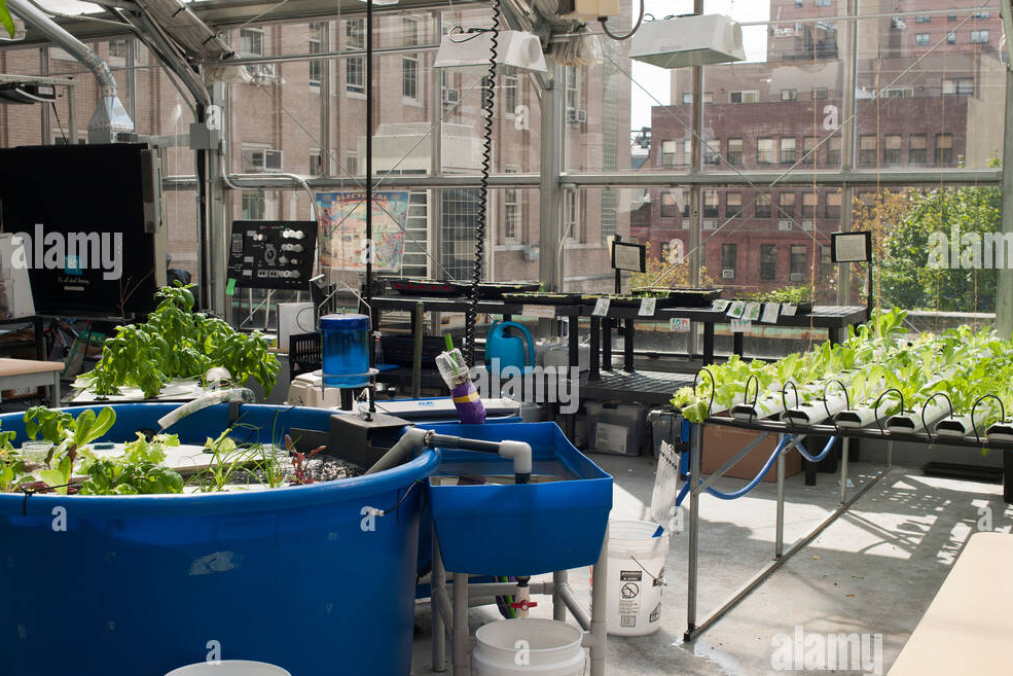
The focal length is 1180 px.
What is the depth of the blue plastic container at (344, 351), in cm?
423.4
